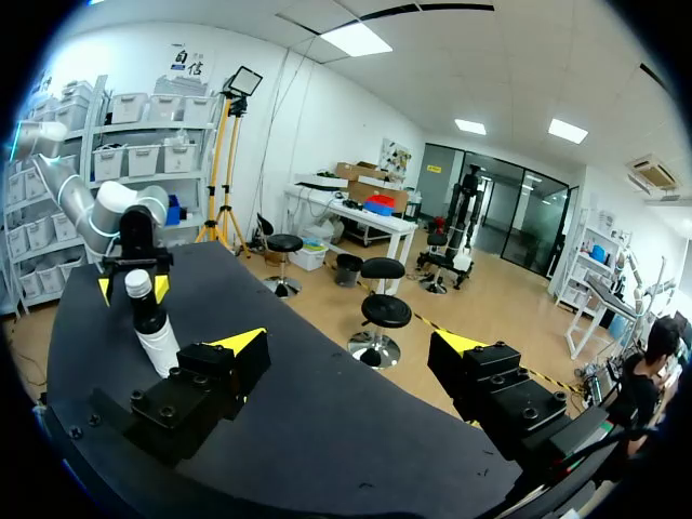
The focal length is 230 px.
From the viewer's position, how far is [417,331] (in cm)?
179.1

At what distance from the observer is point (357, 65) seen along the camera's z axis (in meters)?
2.225

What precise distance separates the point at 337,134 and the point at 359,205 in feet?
5.266

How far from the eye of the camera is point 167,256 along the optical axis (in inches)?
11.56

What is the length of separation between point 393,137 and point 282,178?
2632 millimetres

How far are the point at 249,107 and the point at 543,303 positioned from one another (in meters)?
4.880

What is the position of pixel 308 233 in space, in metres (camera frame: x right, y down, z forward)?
(-0.559, -0.282, 2.971)

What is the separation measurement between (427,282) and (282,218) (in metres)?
2.052

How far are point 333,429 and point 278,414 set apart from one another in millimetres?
89

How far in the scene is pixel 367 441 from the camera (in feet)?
0.847

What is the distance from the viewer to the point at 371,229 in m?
3.518

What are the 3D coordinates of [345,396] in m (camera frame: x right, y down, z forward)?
(-0.010, 0.245, 0.339)

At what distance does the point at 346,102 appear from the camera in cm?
290.2

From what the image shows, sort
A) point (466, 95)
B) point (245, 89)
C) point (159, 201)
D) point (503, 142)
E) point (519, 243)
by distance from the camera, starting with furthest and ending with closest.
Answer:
point (519, 243), point (503, 142), point (466, 95), point (245, 89), point (159, 201)

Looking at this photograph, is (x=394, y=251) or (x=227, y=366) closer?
(x=227, y=366)

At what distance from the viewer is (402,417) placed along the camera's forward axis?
30.5 cm

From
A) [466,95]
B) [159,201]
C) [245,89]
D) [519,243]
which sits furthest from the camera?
[519,243]

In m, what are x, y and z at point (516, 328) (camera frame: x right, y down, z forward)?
(1.862, 0.832, 1.975)

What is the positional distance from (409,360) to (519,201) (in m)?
4.831

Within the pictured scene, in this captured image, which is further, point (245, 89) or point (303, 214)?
point (303, 214)

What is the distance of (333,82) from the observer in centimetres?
256.7

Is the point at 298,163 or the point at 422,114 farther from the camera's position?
the point at 422,114

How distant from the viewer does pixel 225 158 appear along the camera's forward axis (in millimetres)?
1941
